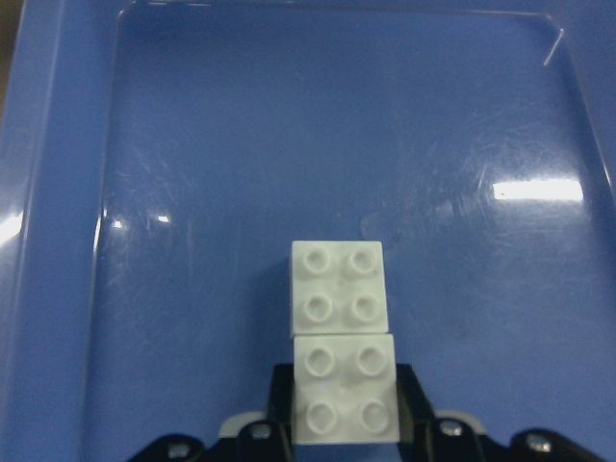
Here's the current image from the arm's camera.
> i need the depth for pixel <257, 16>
Roughly 21.0 centimetres
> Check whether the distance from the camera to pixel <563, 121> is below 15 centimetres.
No
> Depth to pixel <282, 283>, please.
Roughly 17.0 centimetres
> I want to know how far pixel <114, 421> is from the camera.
Roughly 14.9 centimetres
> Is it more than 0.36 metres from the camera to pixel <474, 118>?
No
